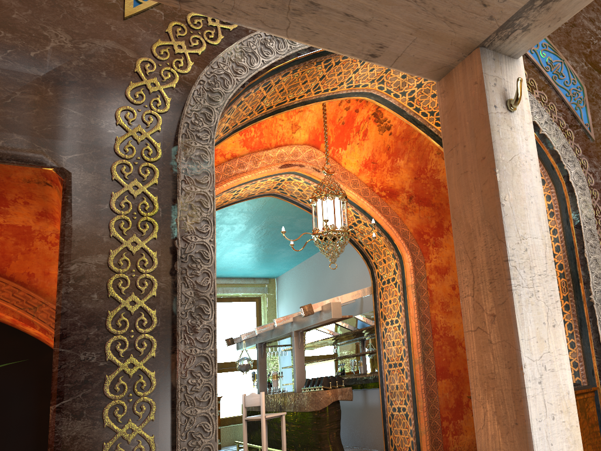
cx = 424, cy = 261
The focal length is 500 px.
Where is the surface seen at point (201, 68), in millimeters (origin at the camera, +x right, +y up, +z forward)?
(-1495, 1294, 3354)

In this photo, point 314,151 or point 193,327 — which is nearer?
point 193,327

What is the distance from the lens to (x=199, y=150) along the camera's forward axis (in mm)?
3129

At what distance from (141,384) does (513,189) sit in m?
2.33

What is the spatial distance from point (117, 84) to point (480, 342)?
2829mm

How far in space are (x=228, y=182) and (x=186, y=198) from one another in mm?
3682

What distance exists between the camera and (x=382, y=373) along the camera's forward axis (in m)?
8.33

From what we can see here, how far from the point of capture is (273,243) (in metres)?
11.0

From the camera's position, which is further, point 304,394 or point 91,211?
point 304,394

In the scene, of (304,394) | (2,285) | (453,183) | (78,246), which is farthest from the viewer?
(304,394)

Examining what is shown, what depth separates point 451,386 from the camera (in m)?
7.82

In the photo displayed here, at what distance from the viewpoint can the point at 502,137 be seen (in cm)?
165

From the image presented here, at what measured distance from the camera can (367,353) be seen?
9399mm

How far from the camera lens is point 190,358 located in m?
2.83

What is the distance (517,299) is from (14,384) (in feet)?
20.8

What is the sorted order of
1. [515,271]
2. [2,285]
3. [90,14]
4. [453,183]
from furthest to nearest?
[2,285], [90,14], [453,183], [515,271]

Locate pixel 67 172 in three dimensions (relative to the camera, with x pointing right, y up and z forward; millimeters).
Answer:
(-1978, 495, 2782)

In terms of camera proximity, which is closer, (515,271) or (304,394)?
(515,271)

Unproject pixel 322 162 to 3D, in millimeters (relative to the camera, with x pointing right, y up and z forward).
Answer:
(-1457, 1437, 7264)

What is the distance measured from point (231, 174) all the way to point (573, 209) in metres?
4.35

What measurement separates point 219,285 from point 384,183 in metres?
7.82

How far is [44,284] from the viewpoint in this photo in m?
5.21

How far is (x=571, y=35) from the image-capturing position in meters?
6.09
